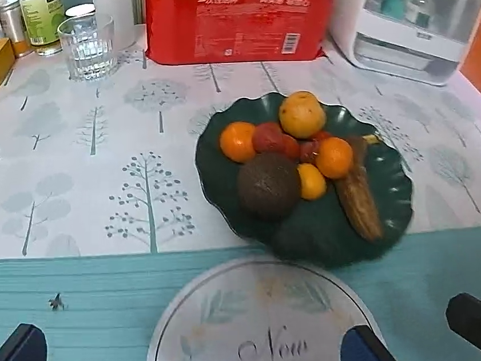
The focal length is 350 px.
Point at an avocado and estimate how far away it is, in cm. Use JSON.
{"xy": [269, 180], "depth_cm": 29.9}
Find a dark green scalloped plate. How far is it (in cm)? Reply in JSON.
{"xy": [317, 231], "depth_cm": 32.8}
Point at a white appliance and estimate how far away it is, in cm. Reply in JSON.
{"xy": [409, 2], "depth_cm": 40.0}
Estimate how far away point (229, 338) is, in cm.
27.6
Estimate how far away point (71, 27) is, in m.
0.51
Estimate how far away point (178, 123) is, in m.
0.42
